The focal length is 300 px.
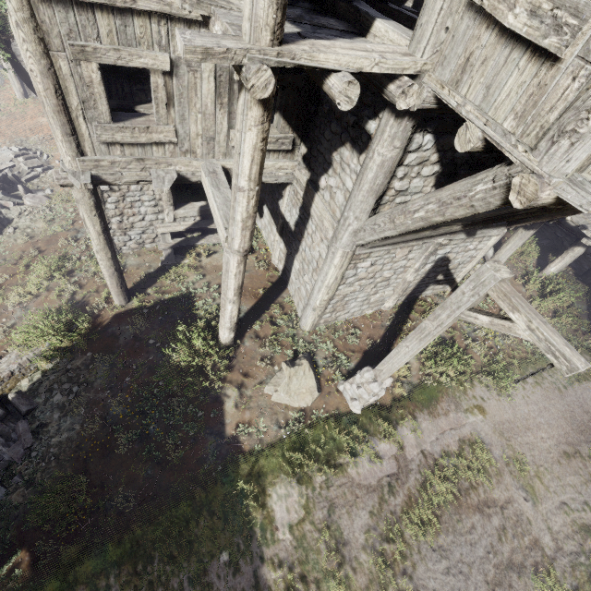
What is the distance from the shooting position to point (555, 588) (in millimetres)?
5566

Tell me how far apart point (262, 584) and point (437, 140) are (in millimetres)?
8123

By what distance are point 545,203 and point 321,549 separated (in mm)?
6518

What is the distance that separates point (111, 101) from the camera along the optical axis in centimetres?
701

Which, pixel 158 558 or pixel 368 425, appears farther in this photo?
pixel 368 425

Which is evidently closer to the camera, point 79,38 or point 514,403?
point 79,38

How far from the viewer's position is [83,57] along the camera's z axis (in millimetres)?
4402

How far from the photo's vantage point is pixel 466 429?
7.08m

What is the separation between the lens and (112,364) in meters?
7.60

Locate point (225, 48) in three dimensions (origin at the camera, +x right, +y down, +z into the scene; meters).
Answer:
(-0.67, -2.37, 2.83)

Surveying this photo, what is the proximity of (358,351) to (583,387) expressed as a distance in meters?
6.33

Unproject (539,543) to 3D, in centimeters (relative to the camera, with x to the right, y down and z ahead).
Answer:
(492, 500, 595)

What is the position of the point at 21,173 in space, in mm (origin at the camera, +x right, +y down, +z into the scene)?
(-11857, -5299, 12797)

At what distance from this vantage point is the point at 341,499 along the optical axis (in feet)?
19.6

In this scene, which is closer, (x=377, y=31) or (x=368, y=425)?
(x=377, y=31)

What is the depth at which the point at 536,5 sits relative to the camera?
262cm

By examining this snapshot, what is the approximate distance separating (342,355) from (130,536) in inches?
228

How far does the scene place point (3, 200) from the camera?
11.2 metres

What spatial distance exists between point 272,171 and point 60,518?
27.5 ft

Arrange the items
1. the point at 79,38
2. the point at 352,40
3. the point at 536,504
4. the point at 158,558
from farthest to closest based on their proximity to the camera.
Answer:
the point at 536,504
the point at 158,558
the point at 79,38
the point at 352,40

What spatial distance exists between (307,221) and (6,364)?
839 centimetres

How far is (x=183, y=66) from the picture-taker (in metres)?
4.92

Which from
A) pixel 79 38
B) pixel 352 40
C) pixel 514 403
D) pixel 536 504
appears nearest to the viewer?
pixel 352 40
